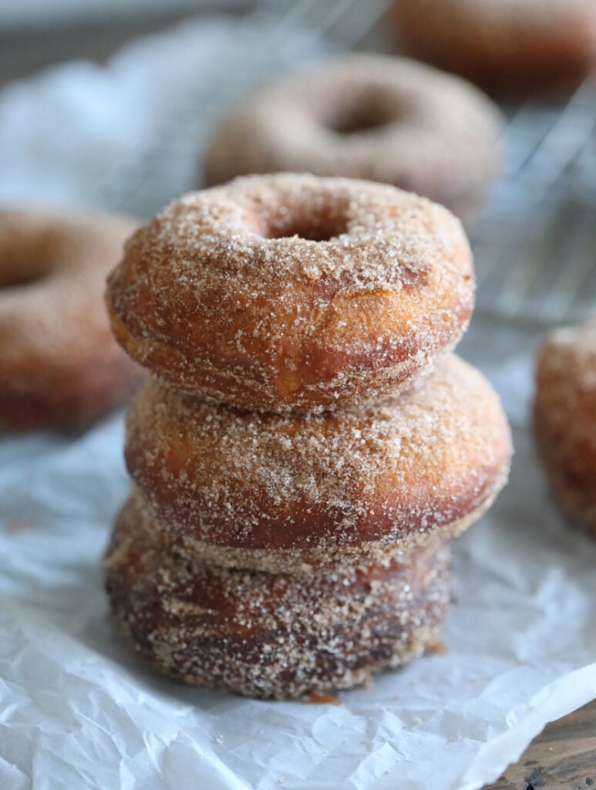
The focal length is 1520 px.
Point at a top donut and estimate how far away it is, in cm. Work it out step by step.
Pixel: (294, 291)
Endpoints: (107, 300), (470, 281)
Apparent size = √((470 - 107)² + (300 - 281)²) = 363 px
Real size ≈ 7.8 cm
Distance from the camera = focal length · real size / apparent size = 1520 · 7.8 / 363 = 32.7 cm
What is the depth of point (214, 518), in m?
0.33
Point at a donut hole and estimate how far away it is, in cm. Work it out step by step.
Pixel: (305, 224)
Endpoints: (261, 226), (346, 223)
Apparent size = √((346 - 261)² + (226 - 223)²) = 85 px
Real size ≈ 2.0 cm
Distance from the camera = focal length · real size / apparent size = 1520 · 2.0 / 85 = 35.8 cm
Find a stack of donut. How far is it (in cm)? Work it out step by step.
Pixel: (295, 430)
Endpoints: (271, 695), (319, 177)
Apparent size = √((319 - 271)² + (695 - 177)²) = 520 px
Real size ≈ 11.5 cm
Distance from the camera = focal length · real size / apparent size = 1520 · 11.5 / 520 = 33.6 cm
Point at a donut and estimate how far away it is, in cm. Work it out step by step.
Pixel: (318, 474)
Endpoints: (140, 487), (506, 459)
Apparent size = √((506 - 140)² + (487 - 459)²) = 367 px
Real size ≈ 8.1 cm
Distance from the camera = focal length · real size / apparent size = 1520 · 8.1 / 367 = 33.5 cm
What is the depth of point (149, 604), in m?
0.36
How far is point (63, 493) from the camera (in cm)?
43.7
